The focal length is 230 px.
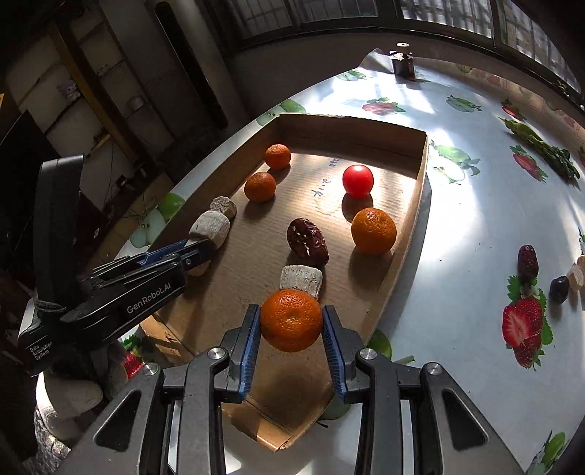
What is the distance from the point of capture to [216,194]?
24.5cm

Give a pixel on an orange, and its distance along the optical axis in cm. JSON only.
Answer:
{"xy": [291, 320], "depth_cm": 10.5}

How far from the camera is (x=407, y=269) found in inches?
6.15

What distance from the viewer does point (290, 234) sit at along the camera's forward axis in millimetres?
174

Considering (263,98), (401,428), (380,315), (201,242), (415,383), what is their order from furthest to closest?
(263,98)
(201,242)
(380,315)
(415,383)
(401,428)

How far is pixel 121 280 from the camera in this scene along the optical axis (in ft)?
0.345

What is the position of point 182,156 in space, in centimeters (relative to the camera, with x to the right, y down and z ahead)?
(-70.8, -64.1, 127.8)

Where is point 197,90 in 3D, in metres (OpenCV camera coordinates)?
(-0.713, -1.267, 1.306)

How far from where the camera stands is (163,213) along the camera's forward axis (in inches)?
10.17

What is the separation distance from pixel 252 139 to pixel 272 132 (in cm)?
3.6

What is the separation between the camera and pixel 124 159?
1367 mm

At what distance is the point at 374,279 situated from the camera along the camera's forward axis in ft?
0.518

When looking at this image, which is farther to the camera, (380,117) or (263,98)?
(263,98)

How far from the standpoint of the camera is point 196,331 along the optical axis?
0.574 feet

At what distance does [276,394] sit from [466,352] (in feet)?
0.453

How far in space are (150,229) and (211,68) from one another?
1723 millimetres

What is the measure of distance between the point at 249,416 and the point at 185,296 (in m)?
0.130

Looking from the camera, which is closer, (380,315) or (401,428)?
(401,428)
